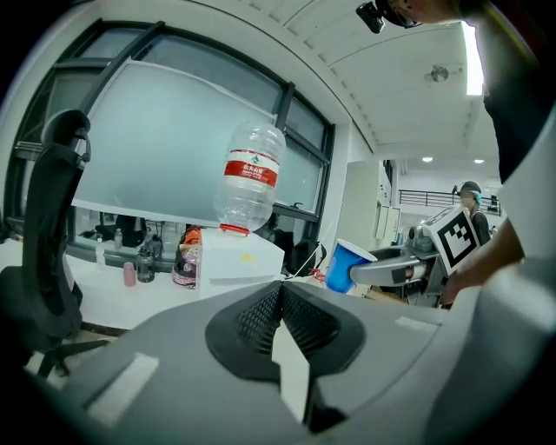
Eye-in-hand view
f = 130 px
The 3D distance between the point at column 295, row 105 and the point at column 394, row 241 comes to two hundred four centimetres.
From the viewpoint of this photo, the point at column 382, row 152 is two hundred twelve centimetres away.
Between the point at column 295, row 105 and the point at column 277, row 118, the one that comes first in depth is the point at column 277, row 118.
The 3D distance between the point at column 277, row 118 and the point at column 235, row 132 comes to one hundred centimetres.
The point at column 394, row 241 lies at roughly one hundred twenty-two centimetres from the camera.
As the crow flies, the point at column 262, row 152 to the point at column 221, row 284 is forty-seven centimetres.
